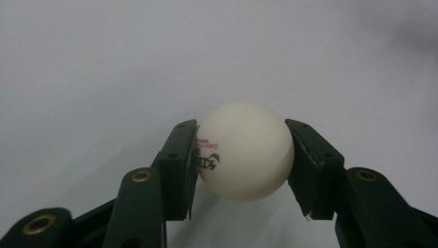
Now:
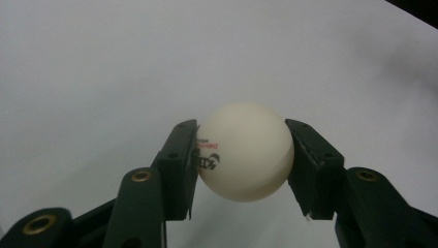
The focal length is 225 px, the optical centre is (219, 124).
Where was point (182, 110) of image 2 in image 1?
[163, 93]
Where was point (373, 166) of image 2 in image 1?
[388, 148]
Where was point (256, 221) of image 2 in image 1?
[256, 219]
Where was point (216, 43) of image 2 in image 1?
[202, 20]
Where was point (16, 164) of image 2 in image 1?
out of view
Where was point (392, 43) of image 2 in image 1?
[398, 13]
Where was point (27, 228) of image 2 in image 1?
on the gripper
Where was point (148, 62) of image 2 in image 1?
[123, 42]
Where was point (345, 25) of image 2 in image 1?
out of view
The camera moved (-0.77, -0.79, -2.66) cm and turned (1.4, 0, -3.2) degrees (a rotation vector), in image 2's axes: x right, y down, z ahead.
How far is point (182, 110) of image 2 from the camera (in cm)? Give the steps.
Same point in image 1: (163, 93)
Lens distortion: small
Without the rotation = (163, 93) rotated by (-1.4, 0, 3.2) degrees = (165, 96)
Parallax in x = 165 - 182 = -17 px
Pixels from centre = 165 - 219 = -54 px
Depth = (focal length * move right - pixels from centre * move ahead) / parallax = (225 * (-0.77) - (-54) * (-2.66)) / (-17) = (-173.25 - 143.64) / (-17) = -316.89 / (-17) = 18.6 cm
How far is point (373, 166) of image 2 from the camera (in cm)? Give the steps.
Same point in image 1: (388, 148)
Lens distortion: small
Without the rotation = (388, 148) rotated by (-1.4, 0, 3.2) degrees = (387, 163)
Parallax in x = 387 - 373 = 14 px
Pixels from centre = 387 - 219 = 168 px
Depth = (focal length * move right - pixels from centre * move ahead) / parallax = (225 * (-0.77) - 168 * (-2.66)) / 14 = (-173.25 - (-446.88)) / 14 = 273.63 / 14 = 19.5 cm
